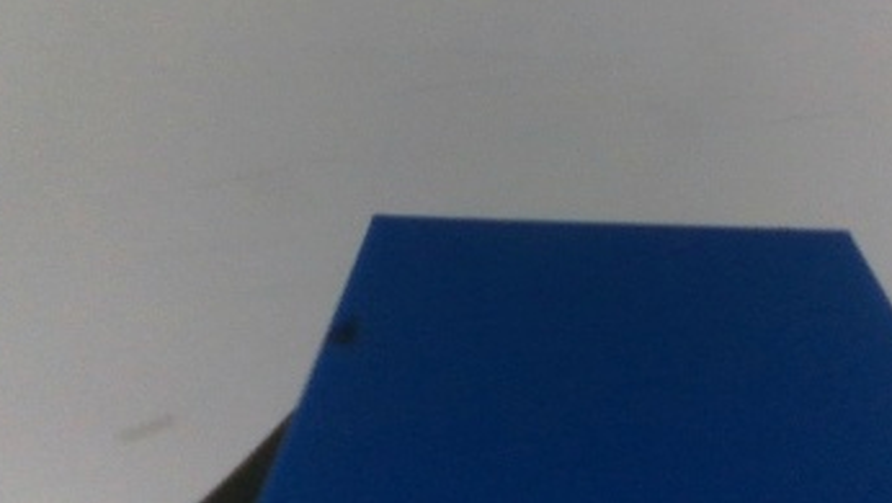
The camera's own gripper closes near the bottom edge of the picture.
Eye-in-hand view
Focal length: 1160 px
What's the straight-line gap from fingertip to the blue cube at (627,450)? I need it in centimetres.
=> It measures 2.7 centimetres.
